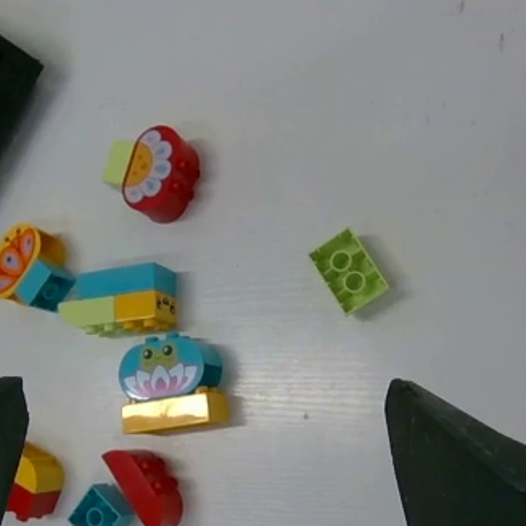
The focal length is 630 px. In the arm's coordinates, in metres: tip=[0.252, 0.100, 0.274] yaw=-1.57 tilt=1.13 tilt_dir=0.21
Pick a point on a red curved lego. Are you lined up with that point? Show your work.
Red curved lego: at (143, 478)
Spot straight below the gripper: (396, 427)
Offset right in the picture ≈ -0.155 m
Offset up in the picture ≈ -0.032 m
Picture right, in the arm's axes = (cos(yaw), sin(yaw)) = (cos(-1.57), sin(-1.57)) = (0.001, -1.000)
Picture up, in the arm's axes = (-sin(yaw), cos(yaw)) = (1.000, 0.001)
Move = offset right * picture right + offset up * picture up = -0.155 * (0.001, -1.000) + (-0.032) * (1.000, 0.001) = (-0.032, 0.155) m
Target = tip + move = (0.252, 0.100) + (-0.032, 0.155) = (0.220, 0.255) m
Length of the move = sqrt((-0.032)^2 + 0.155^2) = 0.158 m
Lined up (within 0.02 m)? 0.158 >= 0.02, so no
